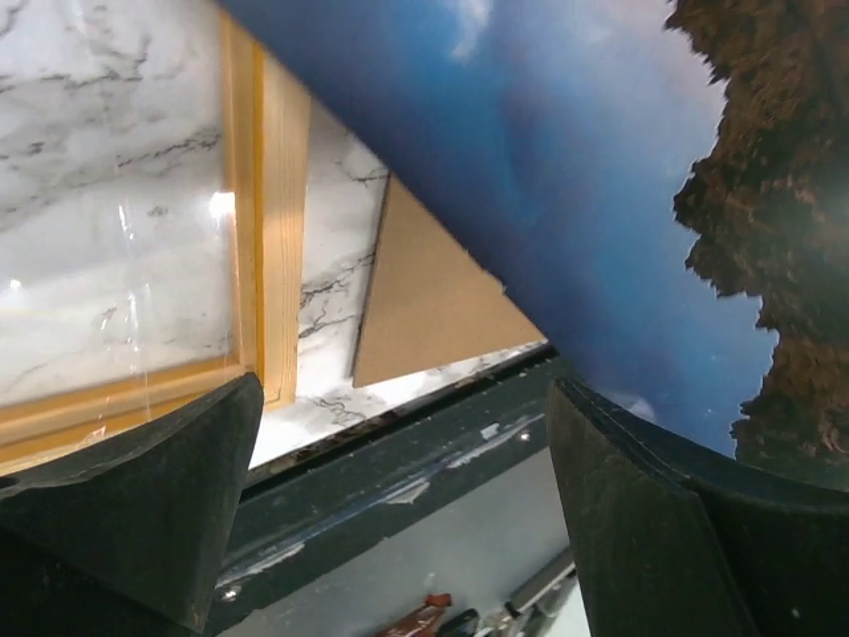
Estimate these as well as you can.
How far must you still advance to be level with the brown backing board seen at 438,312? No need to be exact. Spell it out. Ten centimetres
How far ahead of the fingertips is the pane seen at 116,284, measured along the gripper's pointing direction? No need to be exact. Spell it out. Four centimetres
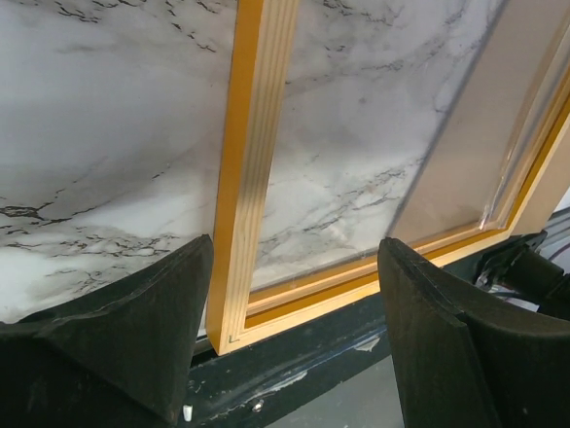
How far must you still advance to be level with the pane seen at 115,49? No need to be exact. Spell it out. Four centimetres
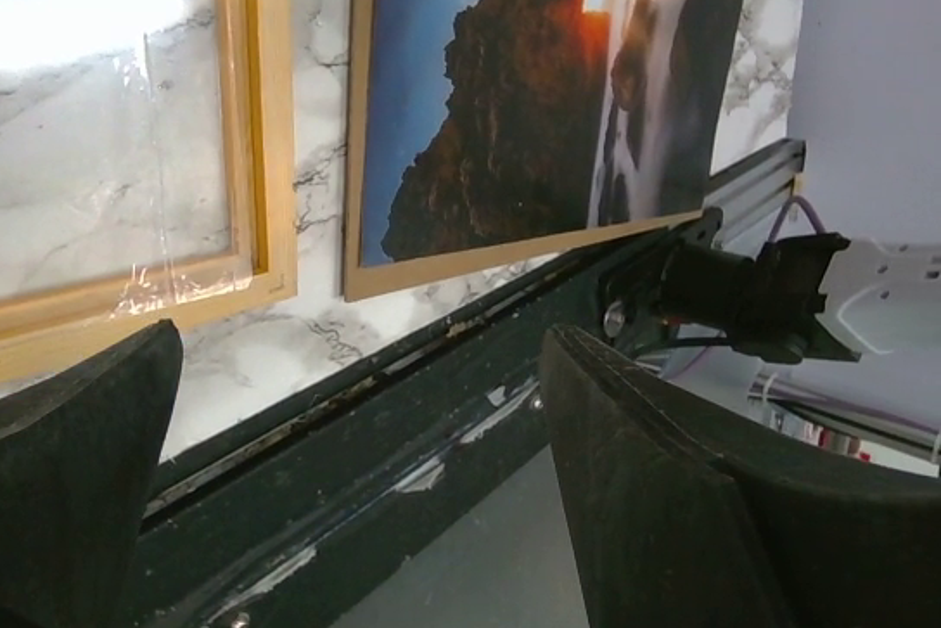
How far must you still advance to be level with the pane seen at 28,116? No need to be exact. Spell it out. Nine centimetres
